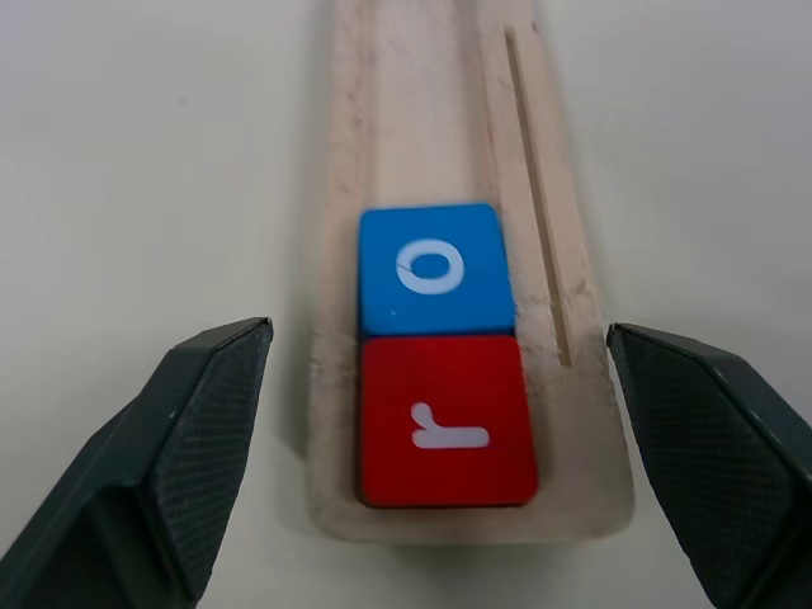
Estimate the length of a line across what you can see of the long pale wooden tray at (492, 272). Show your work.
Physical size ≈ 6.0 cm
Edge pixels: (320, 272), (591, 272)
Apparent size = 591 - 320 = 271 px
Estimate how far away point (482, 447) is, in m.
0.09
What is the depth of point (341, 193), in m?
0.12
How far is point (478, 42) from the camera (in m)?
0.14
